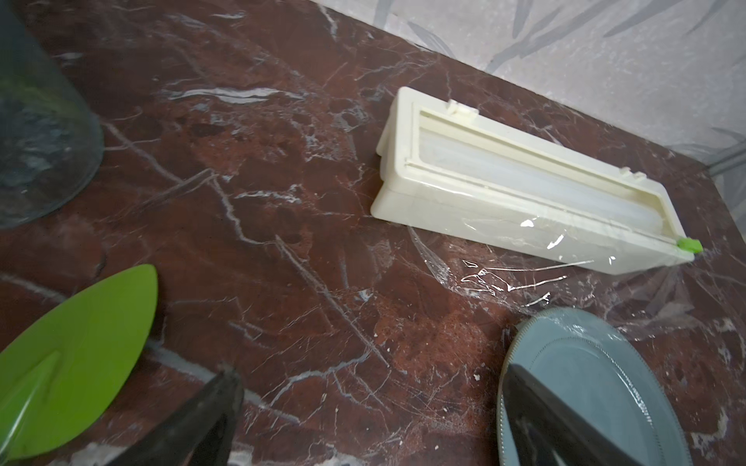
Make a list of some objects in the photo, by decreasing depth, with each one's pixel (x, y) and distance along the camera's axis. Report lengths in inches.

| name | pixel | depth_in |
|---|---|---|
| blue plate | [582, 359] | 10.5 |
| white plastic wrap dispenser | [448, 168] | 8.6 |

